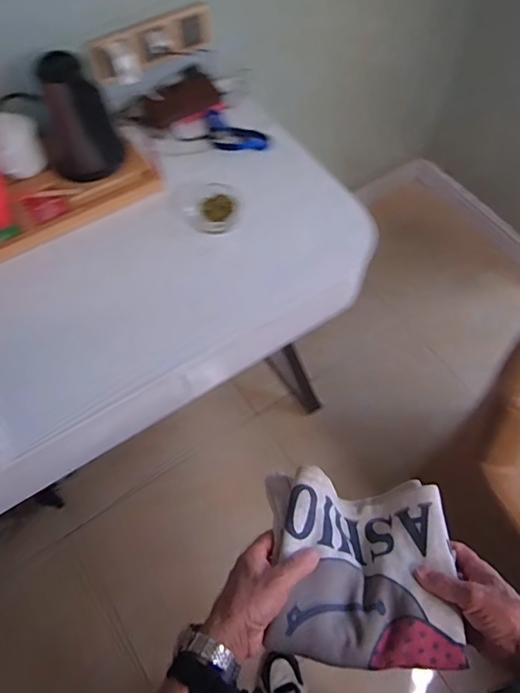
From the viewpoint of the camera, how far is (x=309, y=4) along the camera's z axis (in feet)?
5.18

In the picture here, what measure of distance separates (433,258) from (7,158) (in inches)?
51.62

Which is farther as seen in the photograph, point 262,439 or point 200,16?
point 262,439

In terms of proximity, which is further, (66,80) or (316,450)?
(316,450)

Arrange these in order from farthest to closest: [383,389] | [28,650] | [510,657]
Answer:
1. [383,389]
2. [28,650]
3. [510,657]

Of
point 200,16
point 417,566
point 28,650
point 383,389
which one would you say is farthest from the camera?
point 383,389

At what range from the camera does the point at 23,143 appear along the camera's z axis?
0.94 m

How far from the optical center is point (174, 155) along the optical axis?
1.06 m

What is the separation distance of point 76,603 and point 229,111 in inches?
50.59

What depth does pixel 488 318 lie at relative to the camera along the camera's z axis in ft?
5.57

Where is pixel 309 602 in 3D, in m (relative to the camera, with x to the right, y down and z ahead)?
(0.053, 0.271, 0.547)

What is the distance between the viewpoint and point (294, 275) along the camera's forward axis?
3.329 feet

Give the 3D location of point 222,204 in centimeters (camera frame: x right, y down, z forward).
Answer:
(-7.0, -27.0, 96.7)

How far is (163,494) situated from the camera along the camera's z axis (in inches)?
57.56

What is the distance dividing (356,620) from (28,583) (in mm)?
1140

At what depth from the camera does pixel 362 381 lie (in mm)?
1596

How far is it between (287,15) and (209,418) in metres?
1.27

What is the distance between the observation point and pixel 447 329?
168.5cm

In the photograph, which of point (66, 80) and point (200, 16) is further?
point (200, 16)

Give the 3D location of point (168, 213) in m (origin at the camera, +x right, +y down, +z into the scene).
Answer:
(-0.175, -0.255, 0.980)

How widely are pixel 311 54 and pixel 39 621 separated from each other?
1856 mm

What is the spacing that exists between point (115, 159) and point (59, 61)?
0.18 meters

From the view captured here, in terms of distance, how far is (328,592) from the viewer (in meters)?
0.56
